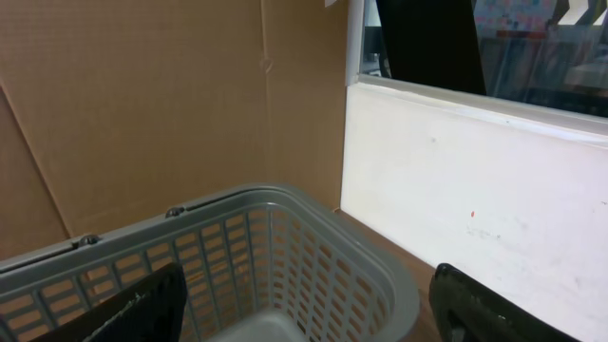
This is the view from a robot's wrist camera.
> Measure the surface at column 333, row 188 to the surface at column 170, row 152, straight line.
Roughly 44.9 cm in a straight line.
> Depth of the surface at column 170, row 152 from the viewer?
Looks like 52.7 cm.
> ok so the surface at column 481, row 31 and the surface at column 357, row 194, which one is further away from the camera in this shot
The more distant is the surface at column 357, row 194.
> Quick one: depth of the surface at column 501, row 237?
55.9 cm, roughly.
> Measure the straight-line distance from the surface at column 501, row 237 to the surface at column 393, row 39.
About 44.6 cm apart.
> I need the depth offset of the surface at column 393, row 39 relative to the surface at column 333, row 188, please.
I'd say -18.9 cm.
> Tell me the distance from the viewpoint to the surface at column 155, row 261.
I'd estimate 40.1 cm.
